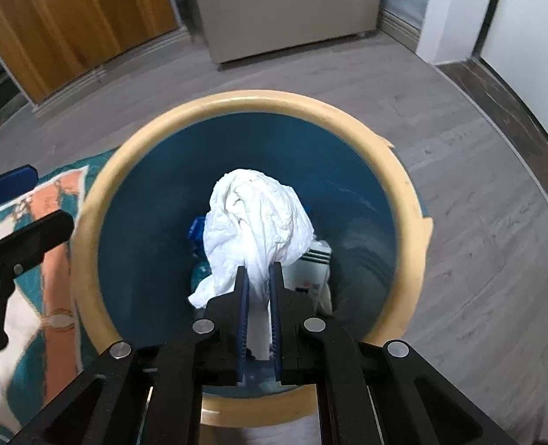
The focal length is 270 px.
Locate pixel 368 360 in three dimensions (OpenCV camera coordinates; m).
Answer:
(0.029, 0.042, 0.071)

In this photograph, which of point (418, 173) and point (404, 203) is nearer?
point (404, 203)

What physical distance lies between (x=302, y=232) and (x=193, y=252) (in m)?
0.25

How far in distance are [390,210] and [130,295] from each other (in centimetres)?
22.2

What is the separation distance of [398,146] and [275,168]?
36.7cm

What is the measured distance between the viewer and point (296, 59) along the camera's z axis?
662 millimetres

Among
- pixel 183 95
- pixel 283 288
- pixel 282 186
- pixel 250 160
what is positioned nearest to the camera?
pixel 283 288

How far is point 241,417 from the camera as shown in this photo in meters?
0.12

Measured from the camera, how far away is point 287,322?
0.280 feet

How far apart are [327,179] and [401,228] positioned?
0.351ft

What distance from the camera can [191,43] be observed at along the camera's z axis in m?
0.74

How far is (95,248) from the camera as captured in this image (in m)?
0.18

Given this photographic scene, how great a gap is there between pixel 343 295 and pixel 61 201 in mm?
331

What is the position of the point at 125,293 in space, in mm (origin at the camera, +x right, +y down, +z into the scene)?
(-125, 62, 198)

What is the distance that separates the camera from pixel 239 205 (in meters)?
0.12

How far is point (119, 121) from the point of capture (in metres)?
0.61

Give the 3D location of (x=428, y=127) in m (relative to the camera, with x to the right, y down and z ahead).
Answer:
(0.370, -0.219, 0.536)

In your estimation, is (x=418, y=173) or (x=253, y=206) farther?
(x=418, y=173)

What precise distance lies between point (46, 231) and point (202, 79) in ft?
2.26

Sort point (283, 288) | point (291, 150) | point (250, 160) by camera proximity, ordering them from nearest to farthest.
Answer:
point (283, 288)
point (291, 150)
point (250, 160)

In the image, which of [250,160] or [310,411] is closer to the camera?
[310,411]

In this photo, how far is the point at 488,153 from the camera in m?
0.50

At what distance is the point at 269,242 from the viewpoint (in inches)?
4.76
